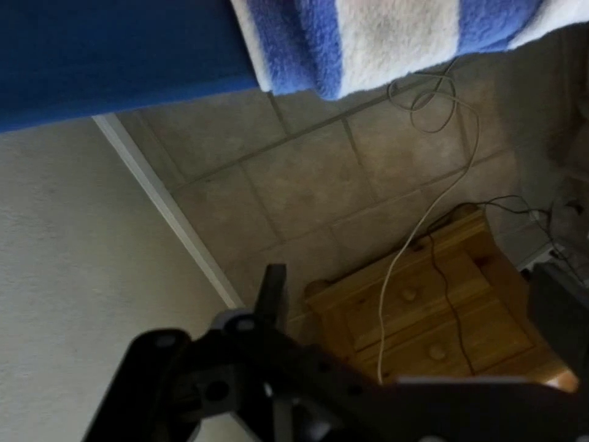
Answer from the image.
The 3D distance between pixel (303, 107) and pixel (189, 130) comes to 0.32 meters.
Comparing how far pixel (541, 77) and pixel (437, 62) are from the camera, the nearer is pixel (437, 62).
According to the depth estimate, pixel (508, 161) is 1.47 meters from the camera.
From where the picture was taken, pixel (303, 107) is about 1.27 meters away.
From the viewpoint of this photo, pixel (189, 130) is 1.25 meters away.
